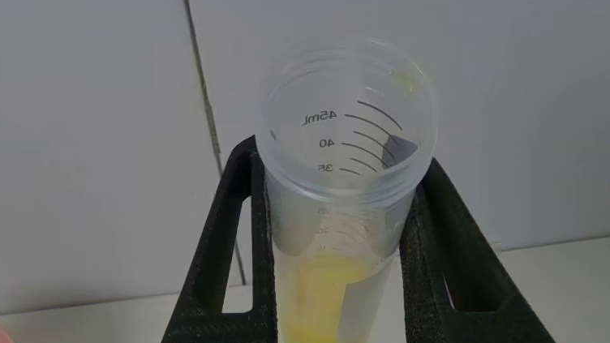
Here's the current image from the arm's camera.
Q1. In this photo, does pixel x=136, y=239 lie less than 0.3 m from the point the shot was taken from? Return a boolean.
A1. false

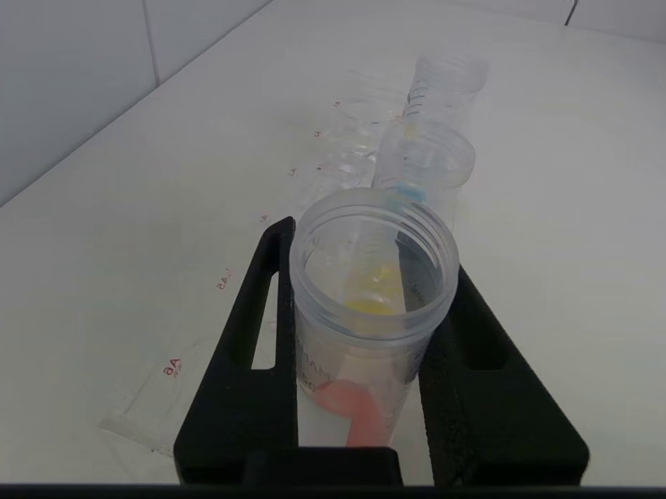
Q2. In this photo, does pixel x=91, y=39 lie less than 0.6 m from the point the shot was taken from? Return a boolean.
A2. true

